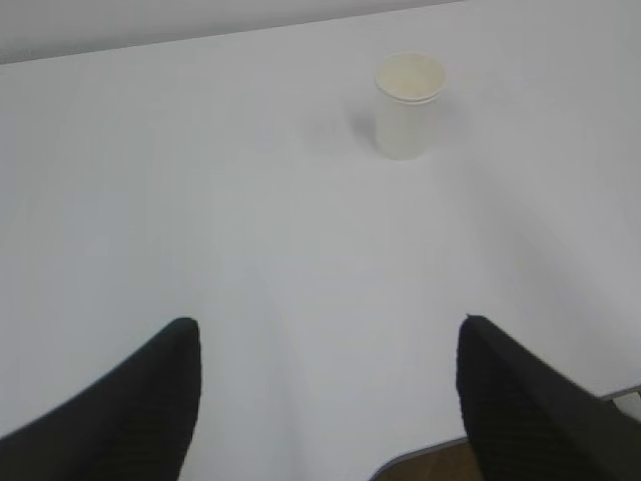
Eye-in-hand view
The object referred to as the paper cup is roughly 4 inches long.
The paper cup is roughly 2 inches across.
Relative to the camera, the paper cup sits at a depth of 19 inches.
